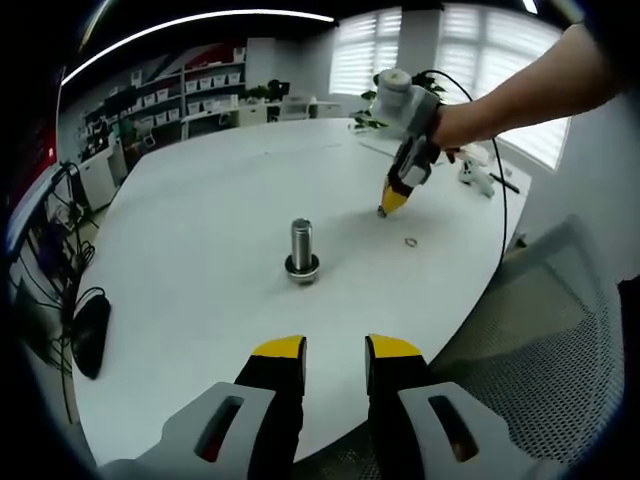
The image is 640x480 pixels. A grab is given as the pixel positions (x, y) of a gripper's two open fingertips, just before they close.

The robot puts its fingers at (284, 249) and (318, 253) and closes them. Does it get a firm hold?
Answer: Yes

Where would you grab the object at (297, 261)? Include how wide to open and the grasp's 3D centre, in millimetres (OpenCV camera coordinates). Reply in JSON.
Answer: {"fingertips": [[281, 267], [321, 235]], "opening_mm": 60, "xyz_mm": [-28, 7, 206]}

